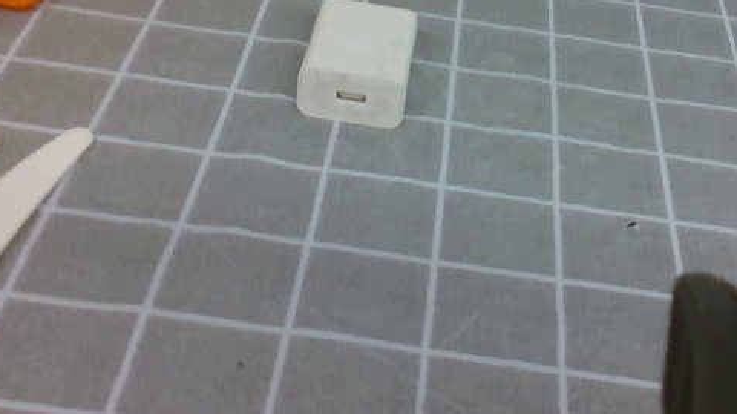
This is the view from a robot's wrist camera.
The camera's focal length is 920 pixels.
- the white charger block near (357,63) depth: 15 in
